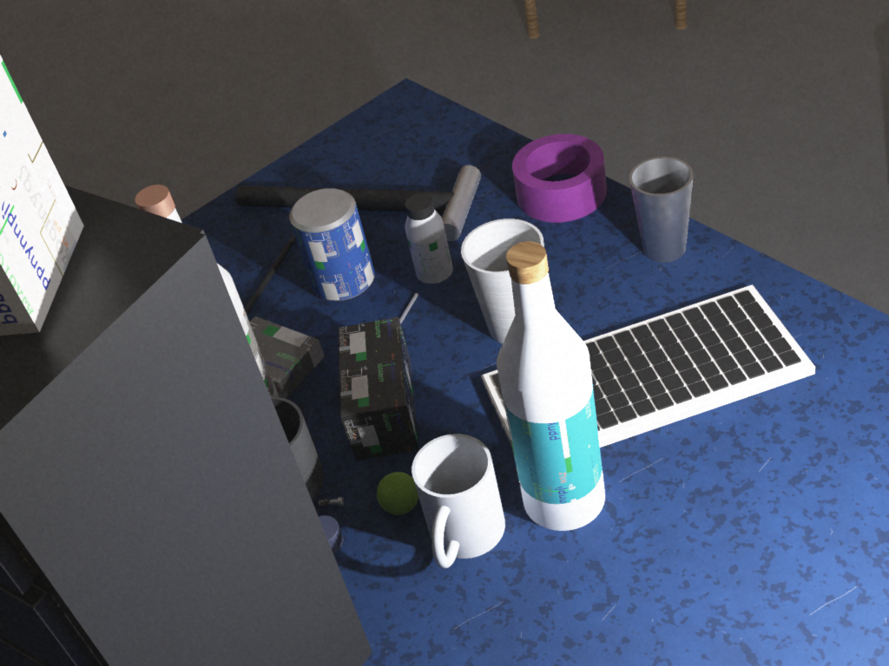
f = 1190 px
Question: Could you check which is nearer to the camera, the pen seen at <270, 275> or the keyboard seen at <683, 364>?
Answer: I'd say the keyboard.

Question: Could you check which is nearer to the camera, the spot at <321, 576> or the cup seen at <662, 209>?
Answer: I'd say the spot at <321, 576>.

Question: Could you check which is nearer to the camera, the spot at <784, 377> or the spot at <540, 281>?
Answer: I'd say the spot at <540, 281>.

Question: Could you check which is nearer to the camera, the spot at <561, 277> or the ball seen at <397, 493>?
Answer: I'd say the ball seen at <397, 493>.

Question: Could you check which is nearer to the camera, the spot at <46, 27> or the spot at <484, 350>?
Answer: I'd say the spot at <484, 350>.

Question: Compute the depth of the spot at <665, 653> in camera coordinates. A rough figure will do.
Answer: Around 38 inches.

